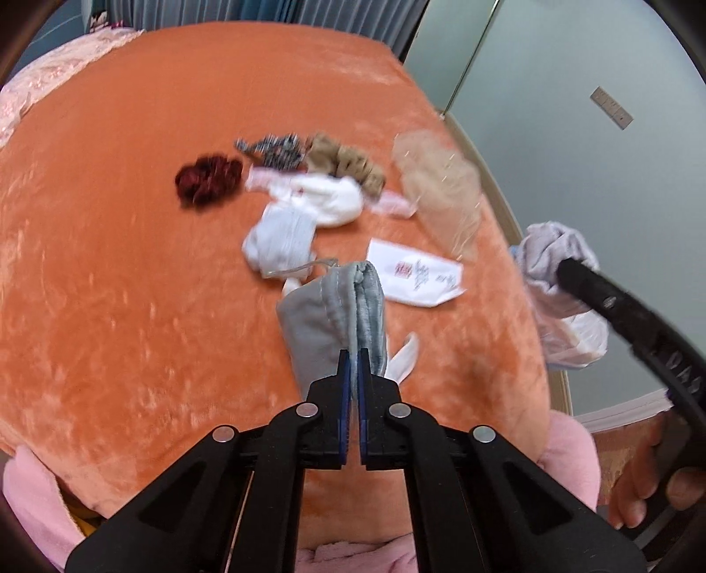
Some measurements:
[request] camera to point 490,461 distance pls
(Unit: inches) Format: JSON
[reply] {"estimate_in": 2.0}
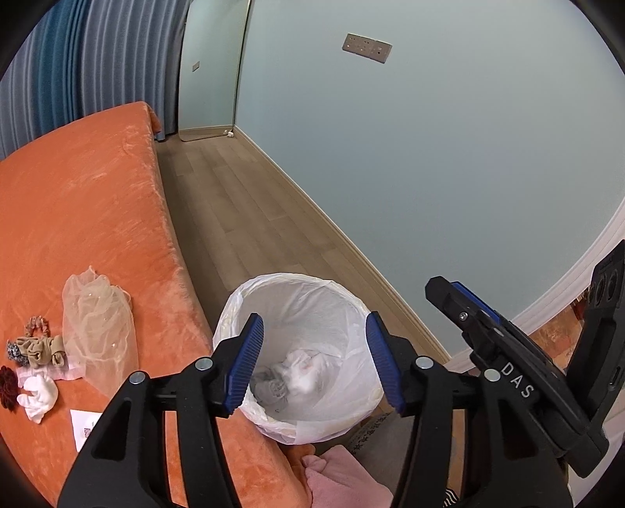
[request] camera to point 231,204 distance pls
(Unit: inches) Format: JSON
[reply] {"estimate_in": 48.5}
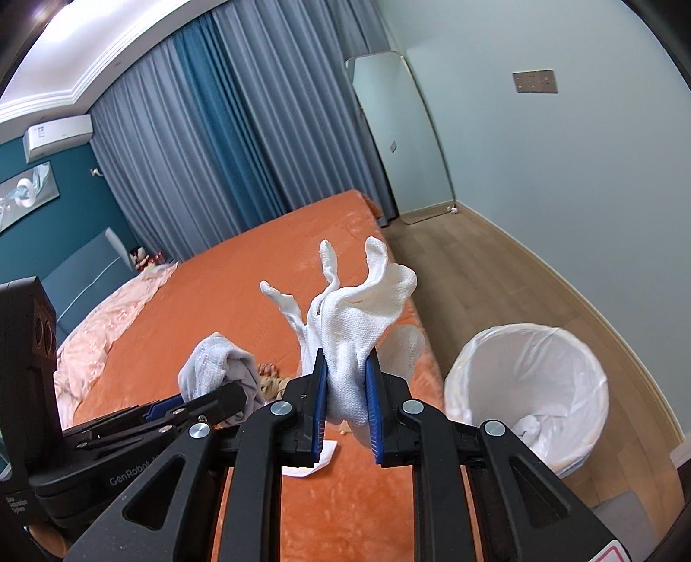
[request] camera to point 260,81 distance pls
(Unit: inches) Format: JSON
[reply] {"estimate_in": 57.2}
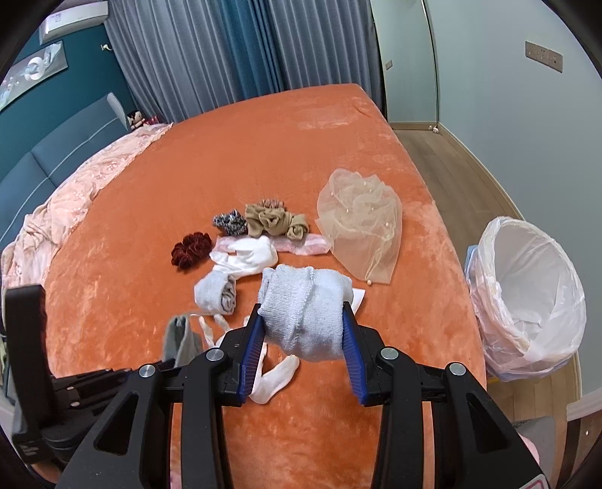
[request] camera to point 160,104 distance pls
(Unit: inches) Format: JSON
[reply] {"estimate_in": 64.8}
